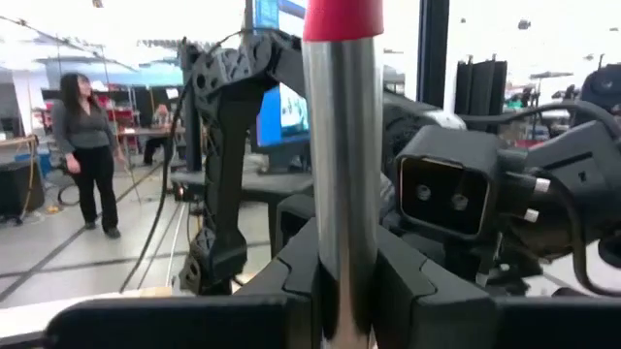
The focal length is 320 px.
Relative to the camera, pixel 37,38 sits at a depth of 4.050 m.
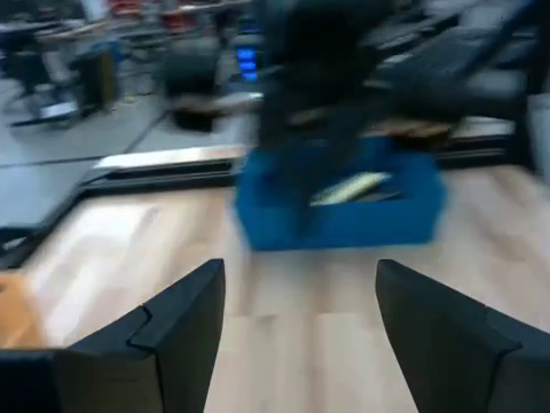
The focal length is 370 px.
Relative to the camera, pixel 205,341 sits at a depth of 0.084 m.
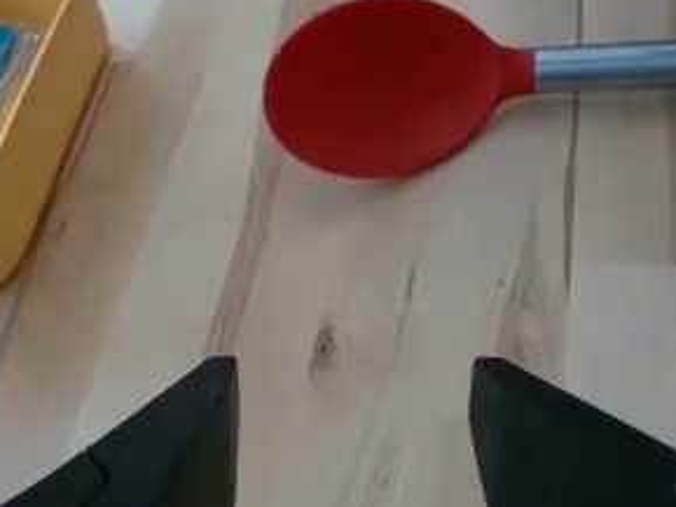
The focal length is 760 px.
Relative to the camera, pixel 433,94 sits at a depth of 0.312 m.
